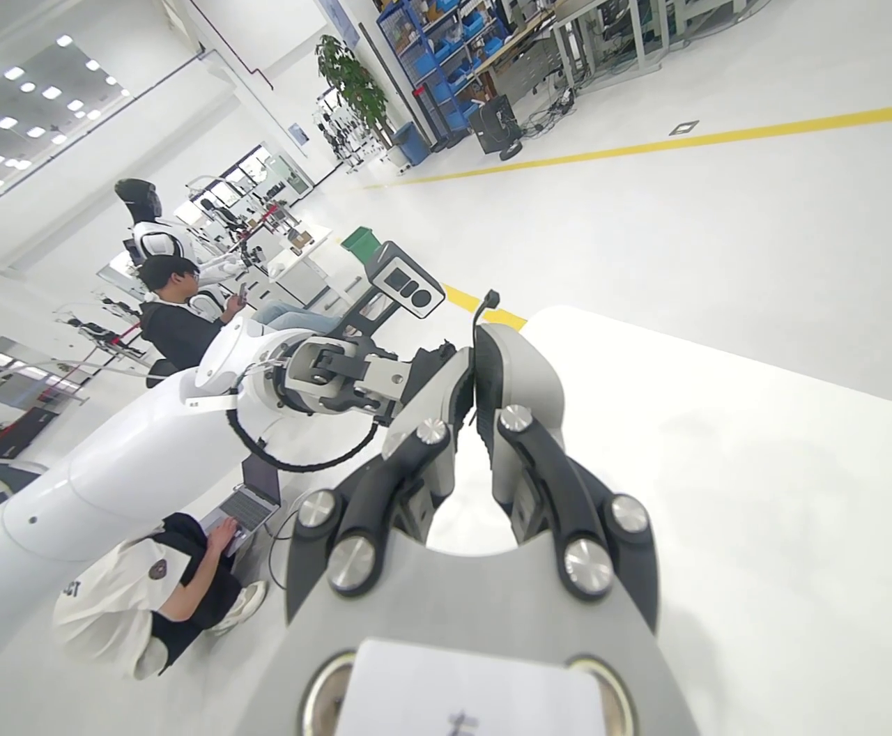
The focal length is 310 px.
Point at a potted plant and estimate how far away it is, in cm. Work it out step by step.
Location: (357, 88)
Edge pixels: (345, 101), (372, 77)
Size in the image = √((372 - 345)² + (101 - 77)²) = 36 px
Real size ≈ 48.8 cm
Distance = focal length · real size / size in the image = 310 · 48.8 / 36 = 420.2 cm
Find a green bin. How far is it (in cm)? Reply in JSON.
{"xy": [360, 241], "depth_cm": 239.7}
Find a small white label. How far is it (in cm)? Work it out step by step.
Location: (404, 688)
Edge pixels: (348, 687), (598, 687)
Size in the image = 598 - 348 = 250 px
Real size ≈ 3.5 cm
Distance = focal length · real size / size in the image = 310 · 3.5 / 250 = 4.3 cm
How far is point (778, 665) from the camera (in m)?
0.215
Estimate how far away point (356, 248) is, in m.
2.410
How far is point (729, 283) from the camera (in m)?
1.190
